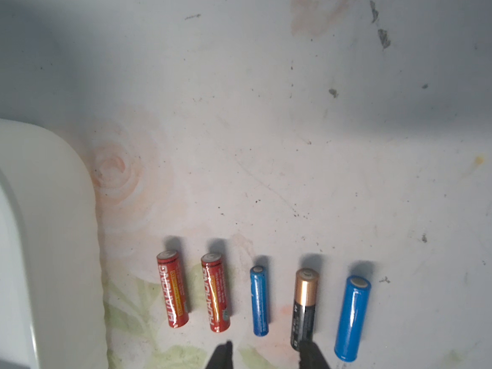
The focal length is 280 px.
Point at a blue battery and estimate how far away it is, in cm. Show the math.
Position in the image: (357, 286)
Edge pixels: (344, 361), (359, 276)
Size in pixels = sqrt((359 - 344)^2 + (361 - 276)^2) = 86 px
Physical size: about 5.1 cm
Depth = focal length * physical size / size in pixels = 280 * 5.1 / 86 = 16.6 cm
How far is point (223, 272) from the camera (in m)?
0.182
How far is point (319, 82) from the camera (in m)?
0.151
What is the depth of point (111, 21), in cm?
16.1
